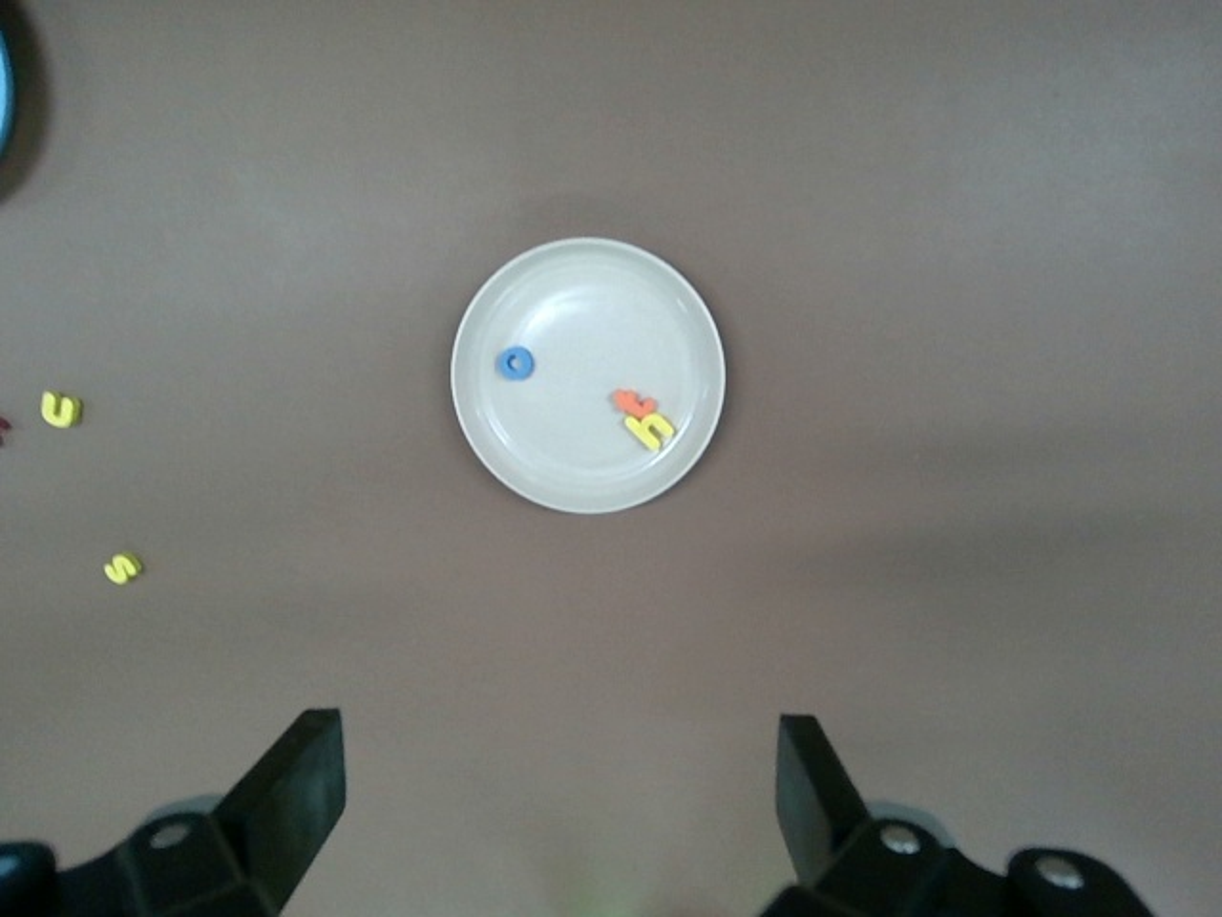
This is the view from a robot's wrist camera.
Input: How wide should I open the fingers to get around the beige plate? Use m. Just the number.
Output: 0.198
